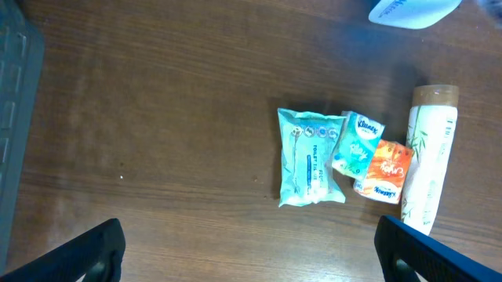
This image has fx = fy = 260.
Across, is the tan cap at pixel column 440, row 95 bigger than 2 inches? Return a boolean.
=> False
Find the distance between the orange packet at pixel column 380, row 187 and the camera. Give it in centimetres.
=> ~32.4 centimetres.
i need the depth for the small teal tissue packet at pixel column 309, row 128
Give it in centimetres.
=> ~30.5 centimetres.
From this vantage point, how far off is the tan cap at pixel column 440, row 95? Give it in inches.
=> ~12.0 inches.
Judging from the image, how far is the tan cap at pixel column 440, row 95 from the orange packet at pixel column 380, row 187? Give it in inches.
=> ~5.2 inches.
